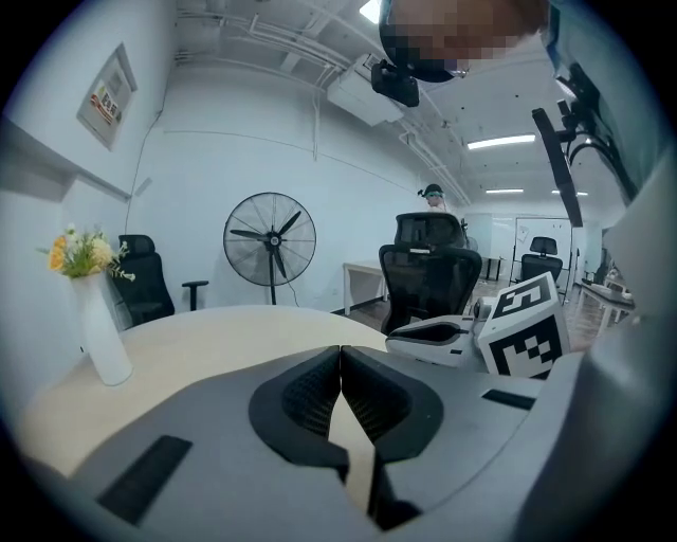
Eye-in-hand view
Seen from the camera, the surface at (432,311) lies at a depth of 788 millimeters.
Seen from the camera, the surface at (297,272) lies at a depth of 1496 millimeters.
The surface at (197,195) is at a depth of 1125 millimeters.
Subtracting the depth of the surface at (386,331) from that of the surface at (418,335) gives -820 millimeters.
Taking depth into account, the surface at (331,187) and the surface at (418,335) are 2172 millimeters apart.
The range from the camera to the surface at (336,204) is 2111 millimeters.
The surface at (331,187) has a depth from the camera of 2018 millimeters.
